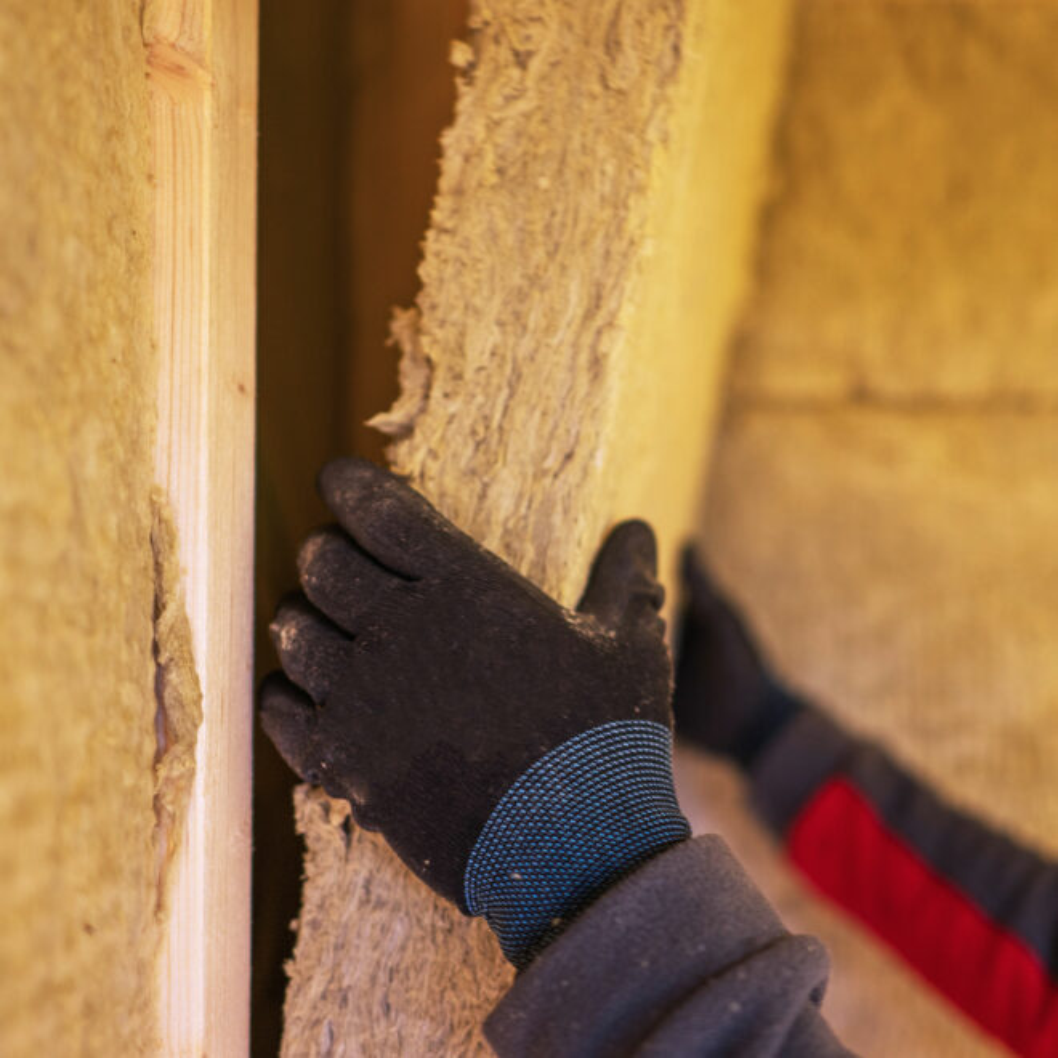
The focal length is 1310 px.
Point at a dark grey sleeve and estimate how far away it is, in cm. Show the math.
Pixel: (672, 973)
Endpoints: (502, 999), (826, 954)
Size in pixels = √((826 − 502)² + (999 − 954)²) = 327 px
Real size ≈ 12.3 cm
Distance = focal length × real size ÷ size in pixels = 1310 × 12.3 ÷ 327 = 49.3 cm
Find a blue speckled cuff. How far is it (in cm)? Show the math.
Pixel: (573, 832)
Endpoints: (489, 922), (666, 730)
Size in pixels = √((666 − 489)² + (922 − 730)²) = 261 px
Real size ≈ 10.3 cm
Distance = focal length × real size ÷ size in pixels = 1310 × 10.3 ÷ 261 = 51.7 cm
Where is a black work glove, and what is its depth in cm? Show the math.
Pixel: (478, 706)
Endpoints: (319, 480), (627, 869)
Size in pixels = √((627 − 319)² + (869 − 480)²) = 496 px
Real size ≈ 19.6 cm
Distance = focal length × real size ÷ size in pixels = 1310 × 19.6 ÷ 496 = 51.8 cm
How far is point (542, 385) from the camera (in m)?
0.578
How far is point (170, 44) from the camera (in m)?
0.496
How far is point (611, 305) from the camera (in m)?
0.574
